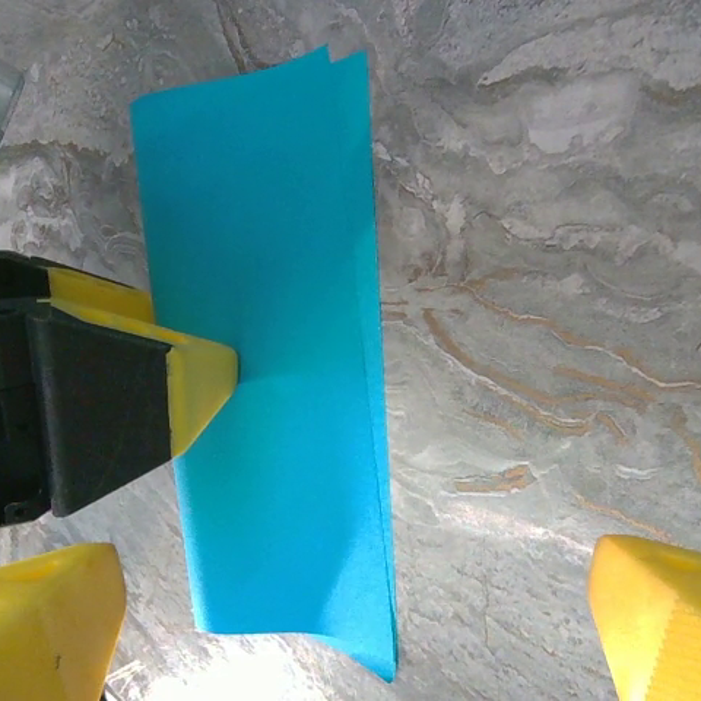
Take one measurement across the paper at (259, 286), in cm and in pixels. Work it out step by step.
Actual size: about 20.2 cm
Edges: (248, 74), (278, 631)
Size in pixels = sqrt((278 - 248)^2 + (631 - 74)^2) = 558 px
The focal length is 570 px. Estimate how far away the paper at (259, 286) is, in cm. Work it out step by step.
Distance = focal length * actual size / size in pixels = 570 * 20.2 / 558 = 20.6 cm
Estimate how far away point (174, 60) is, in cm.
22.5
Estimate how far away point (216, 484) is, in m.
0.22
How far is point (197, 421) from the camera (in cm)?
17.7
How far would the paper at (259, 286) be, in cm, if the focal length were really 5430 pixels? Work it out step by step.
Distance = focal length * actual size / size in pixels = 5430 * 20.2 / 558 = 196.6 cm
